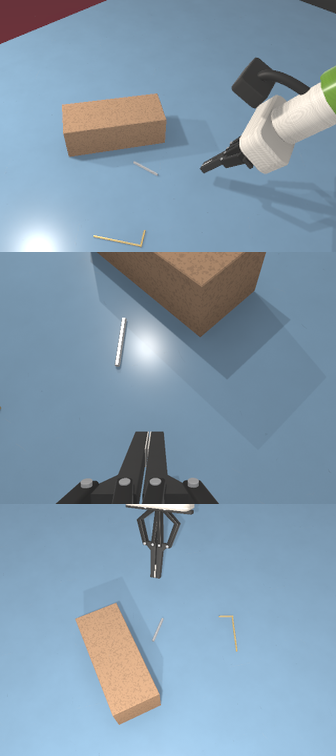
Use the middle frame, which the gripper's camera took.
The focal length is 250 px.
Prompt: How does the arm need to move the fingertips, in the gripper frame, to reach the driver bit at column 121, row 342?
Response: 29 millimeters to the left, 59 millimeters up and 73 millimeters forward in the hand's frame.

